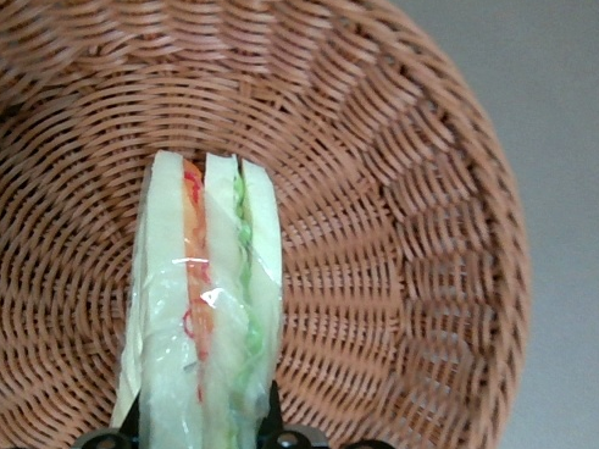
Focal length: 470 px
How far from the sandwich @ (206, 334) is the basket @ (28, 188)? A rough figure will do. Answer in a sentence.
The 3D distance between the basket @ (28, 188) and the sandwich @ (206, 334) comes to 5 in.
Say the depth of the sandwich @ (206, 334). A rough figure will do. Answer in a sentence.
As far as I can tell, the sandwich @ (206, 334) is 6 in from the camera.
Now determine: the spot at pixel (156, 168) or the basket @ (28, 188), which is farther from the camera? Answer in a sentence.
From the camera's viewpoint, the farther of the spot at pixel (156, 168) and the basket @ (28, 188) is the basket @ (28, 188).
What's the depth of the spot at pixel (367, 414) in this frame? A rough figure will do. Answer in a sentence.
The distance between the lens and the spot at pixel (367, 414) is 9 in.
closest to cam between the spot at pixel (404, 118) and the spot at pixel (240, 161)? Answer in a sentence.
In the comparison between the spot at pixel (404, 118) and the spot at pixel (240, 161), the closer to the camera is the spot at pixel (240, 161).
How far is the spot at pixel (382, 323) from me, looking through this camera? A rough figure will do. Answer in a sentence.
The estimated depth of the spot at pixel (382, 323) from the camera is 9 in.
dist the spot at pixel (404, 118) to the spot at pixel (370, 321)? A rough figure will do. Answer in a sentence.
The direct distance between the spot at pixel (404, 118) and the spot at pixel (370, 321) works out to 4 in.
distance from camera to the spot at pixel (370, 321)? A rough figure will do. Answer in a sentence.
In camera coordinates, the spot at pixel (370, 321) has a depth of 9 in.
